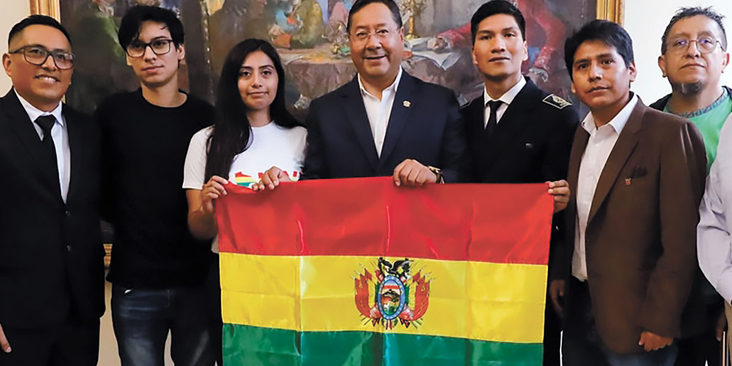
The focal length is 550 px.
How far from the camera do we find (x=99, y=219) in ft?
7.54

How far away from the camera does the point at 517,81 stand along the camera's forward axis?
7.23 feet

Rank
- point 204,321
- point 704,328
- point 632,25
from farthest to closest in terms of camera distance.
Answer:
point 632,25 → point 204,321 → point 704,328

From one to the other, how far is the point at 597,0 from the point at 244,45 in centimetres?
175

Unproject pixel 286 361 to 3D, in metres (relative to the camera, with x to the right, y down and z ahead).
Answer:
(-0.30, 0.68, 2.08)

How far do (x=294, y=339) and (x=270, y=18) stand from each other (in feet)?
5.47

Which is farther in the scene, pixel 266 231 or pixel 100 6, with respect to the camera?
pixel 100 6

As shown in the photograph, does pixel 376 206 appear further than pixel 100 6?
No

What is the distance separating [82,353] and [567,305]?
1.92 metres

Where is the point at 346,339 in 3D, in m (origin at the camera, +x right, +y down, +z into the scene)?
(-0.07, 0.58, 2.04)

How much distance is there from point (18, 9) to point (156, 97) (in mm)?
1364

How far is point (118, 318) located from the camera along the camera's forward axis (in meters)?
2.33

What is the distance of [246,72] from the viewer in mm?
2213

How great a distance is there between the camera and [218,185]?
82.1 inches

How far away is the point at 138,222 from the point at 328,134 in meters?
0.87

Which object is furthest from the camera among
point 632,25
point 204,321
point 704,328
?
point 632,25

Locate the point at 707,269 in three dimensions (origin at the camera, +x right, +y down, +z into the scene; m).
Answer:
(1.10, 0.28, 1.73)

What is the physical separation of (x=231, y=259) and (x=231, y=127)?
1.72 ft

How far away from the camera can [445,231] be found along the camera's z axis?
1.97m

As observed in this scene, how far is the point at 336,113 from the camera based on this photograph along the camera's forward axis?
2177 millimetres

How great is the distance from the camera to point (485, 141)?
2.19m

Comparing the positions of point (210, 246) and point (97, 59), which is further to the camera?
point (97, 59)

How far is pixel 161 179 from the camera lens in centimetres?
228
